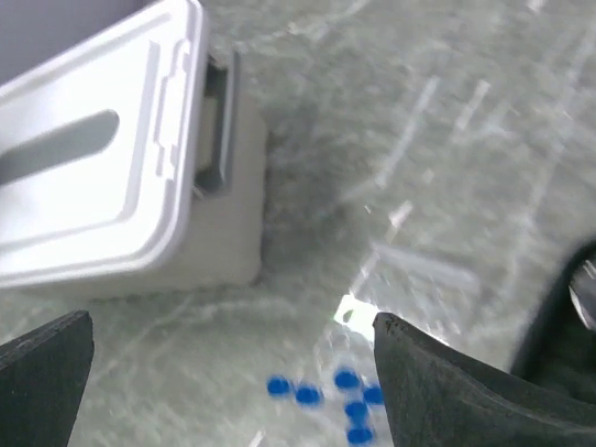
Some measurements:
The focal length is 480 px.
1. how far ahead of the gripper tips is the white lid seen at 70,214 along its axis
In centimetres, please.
16.8
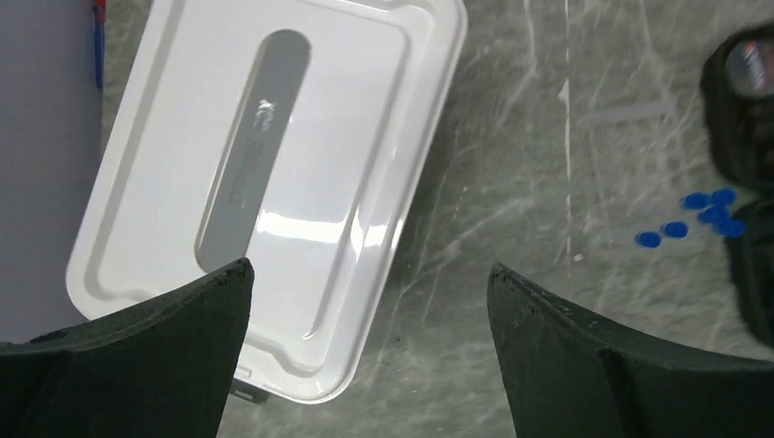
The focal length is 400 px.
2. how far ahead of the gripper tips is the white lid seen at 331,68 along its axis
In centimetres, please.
15.7
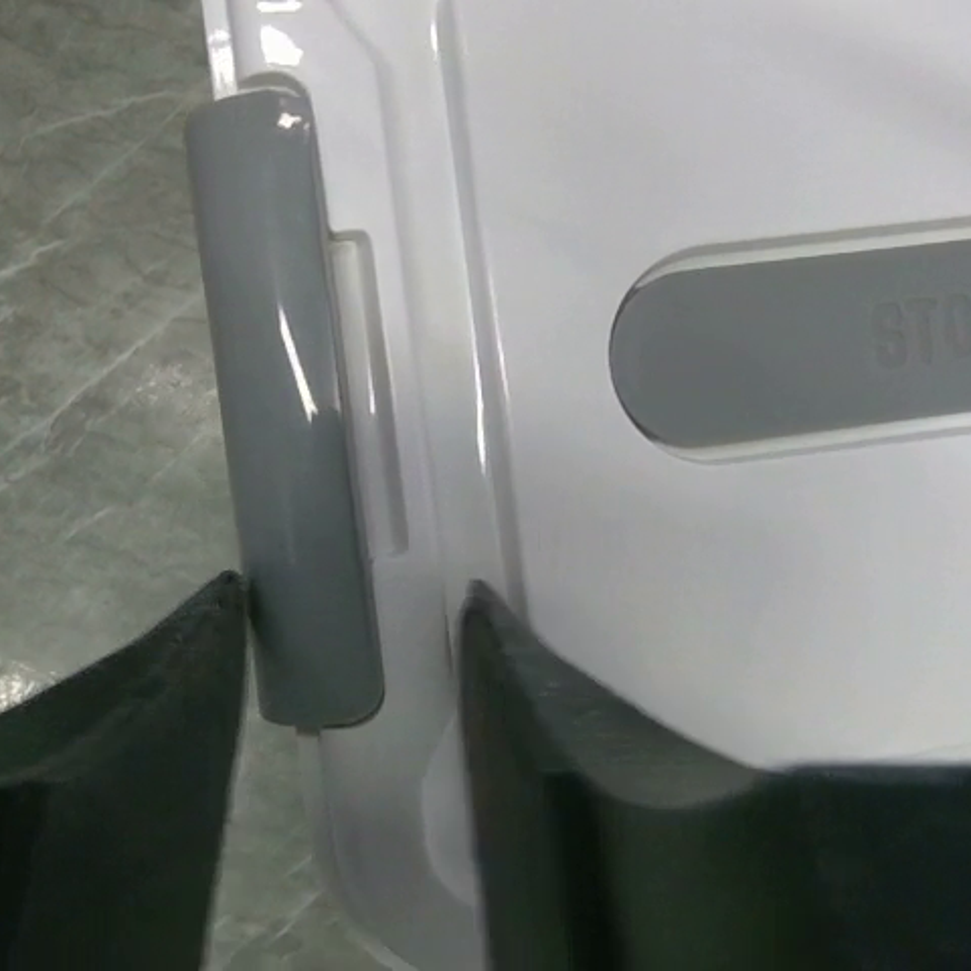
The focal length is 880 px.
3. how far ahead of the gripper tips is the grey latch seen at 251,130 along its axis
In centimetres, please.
4.9
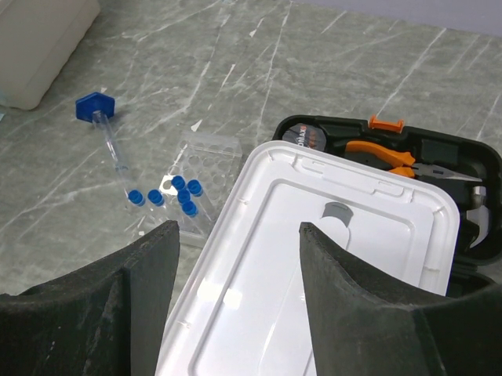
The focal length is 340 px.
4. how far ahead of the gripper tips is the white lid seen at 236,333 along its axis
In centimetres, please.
1.7
